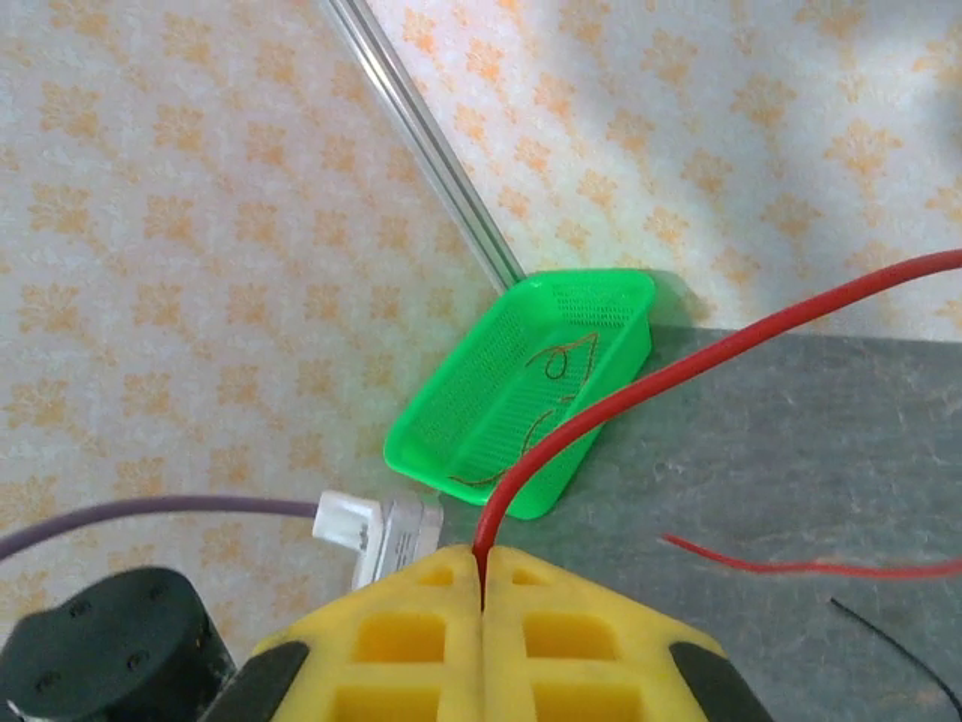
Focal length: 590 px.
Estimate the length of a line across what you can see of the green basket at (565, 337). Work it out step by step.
Real size ~ 39.5 cm
Opposite edges: (403, 473), (644, 274)
Size in pixels = sqrt((644 - 403)**2 + (473 - 274)**2) = 313 px
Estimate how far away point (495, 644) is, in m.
0.063
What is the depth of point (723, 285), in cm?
70.7
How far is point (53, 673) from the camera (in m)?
0.188
